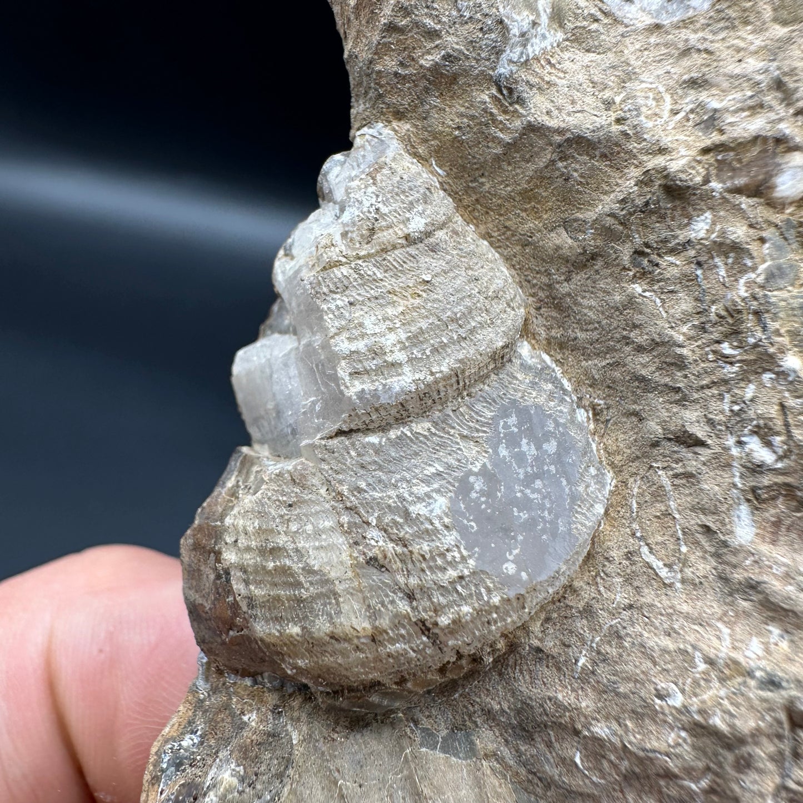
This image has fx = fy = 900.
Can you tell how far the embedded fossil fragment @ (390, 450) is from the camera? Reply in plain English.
Around 8.0 centimeters.
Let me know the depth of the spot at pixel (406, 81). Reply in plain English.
Roughly 9.0 centimeters from the viewpoint.
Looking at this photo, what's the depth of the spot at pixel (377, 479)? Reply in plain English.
Around 7.9 centimeters.
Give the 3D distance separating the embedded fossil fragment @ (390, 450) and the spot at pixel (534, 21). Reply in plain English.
That's roughly 4.3 centimeters.
